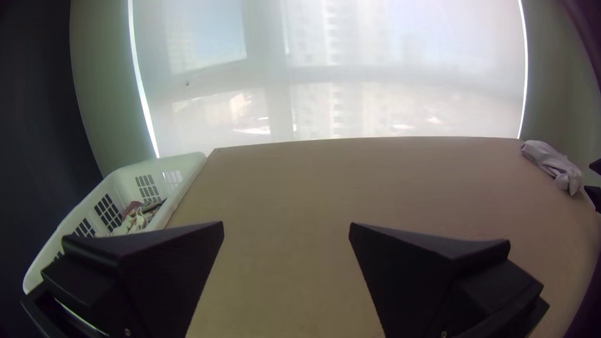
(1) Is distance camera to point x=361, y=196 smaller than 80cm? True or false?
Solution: true
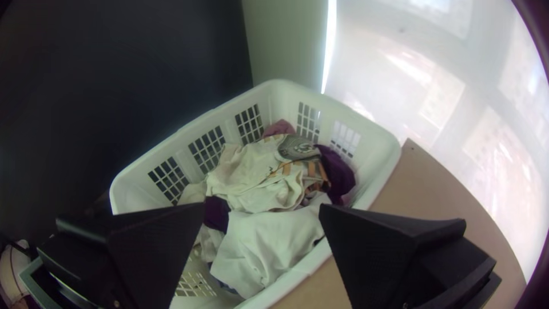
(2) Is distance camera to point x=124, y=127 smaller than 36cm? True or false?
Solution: false
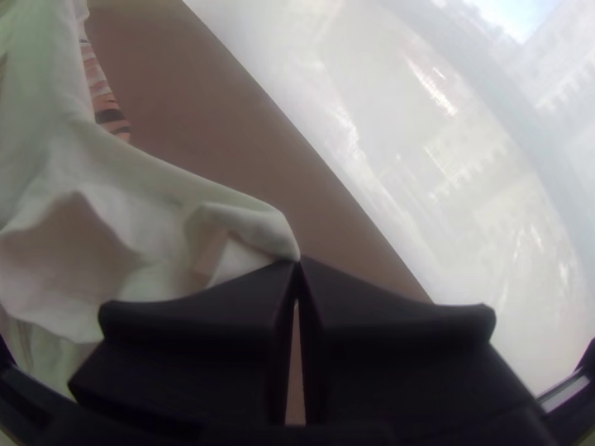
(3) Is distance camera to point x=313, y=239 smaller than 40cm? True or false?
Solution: true
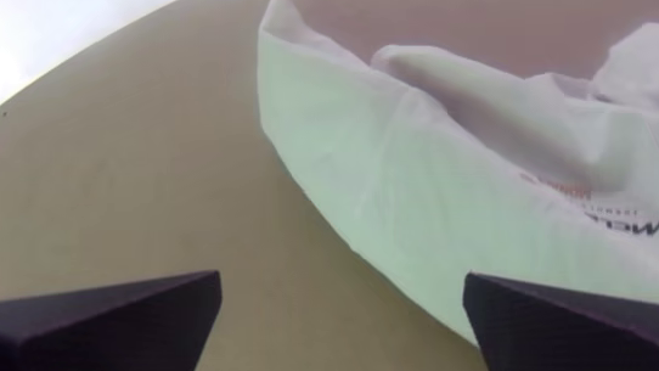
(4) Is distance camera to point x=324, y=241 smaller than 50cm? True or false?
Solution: true
